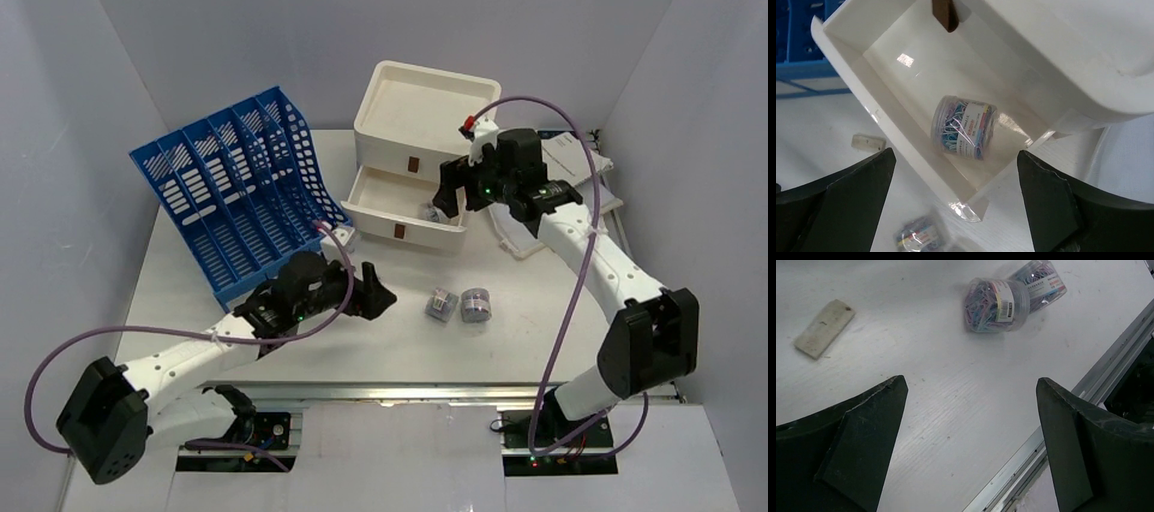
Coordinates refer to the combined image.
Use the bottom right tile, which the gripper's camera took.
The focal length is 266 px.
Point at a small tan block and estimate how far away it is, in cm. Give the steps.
Pixel: (824, 328)
Opposite edges: (803, 352), (845, 303)
Span in pixels = sqrt((845 - 803)^2 + (352 - 303)^2) = 65 px
Physical span: about 5.5 cm
Distance from the camera = focal length * physical span / span in pixels = 266 * 5.5 / 65 = 22.5 cm
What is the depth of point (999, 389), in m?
0.316
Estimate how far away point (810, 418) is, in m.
0.087
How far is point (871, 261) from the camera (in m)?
0.268
